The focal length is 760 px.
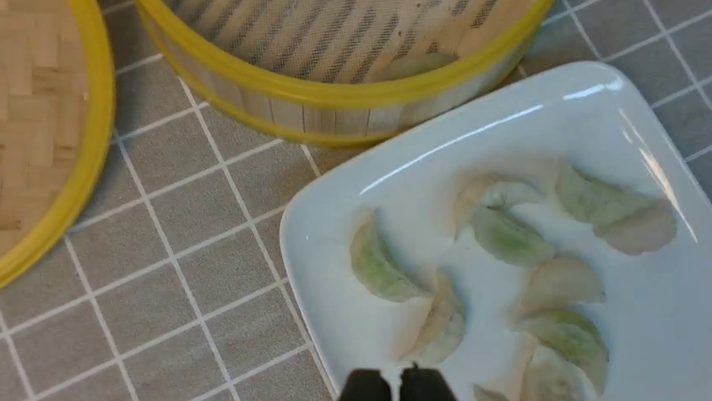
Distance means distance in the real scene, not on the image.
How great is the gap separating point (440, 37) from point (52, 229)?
0.787ft

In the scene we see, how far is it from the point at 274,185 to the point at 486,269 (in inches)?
5.18

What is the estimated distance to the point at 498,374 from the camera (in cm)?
41.2

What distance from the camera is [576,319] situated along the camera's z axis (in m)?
0.403

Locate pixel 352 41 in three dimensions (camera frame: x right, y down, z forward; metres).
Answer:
(-0.002, -0.090, 0.441)

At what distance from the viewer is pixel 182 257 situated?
1.410ft

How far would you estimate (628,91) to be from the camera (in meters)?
0.441

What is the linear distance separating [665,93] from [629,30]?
0.153 feet

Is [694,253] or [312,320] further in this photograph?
[694,253]

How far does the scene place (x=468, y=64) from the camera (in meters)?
0.398

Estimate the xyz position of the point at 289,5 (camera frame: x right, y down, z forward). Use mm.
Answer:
(-38, -112, 445)

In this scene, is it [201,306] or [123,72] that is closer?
[201,306]

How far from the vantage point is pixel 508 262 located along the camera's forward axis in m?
0.428

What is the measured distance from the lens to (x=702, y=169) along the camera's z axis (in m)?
0.457

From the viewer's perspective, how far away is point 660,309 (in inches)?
16.72

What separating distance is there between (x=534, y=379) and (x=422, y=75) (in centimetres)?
17.0

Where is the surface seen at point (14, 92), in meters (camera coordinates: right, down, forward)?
(-0.187, -0.059, 0.431)

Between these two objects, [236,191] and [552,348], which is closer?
[552,348]

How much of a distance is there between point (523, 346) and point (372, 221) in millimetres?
108

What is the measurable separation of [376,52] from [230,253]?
141mm

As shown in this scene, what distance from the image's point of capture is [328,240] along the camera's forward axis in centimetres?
42.4
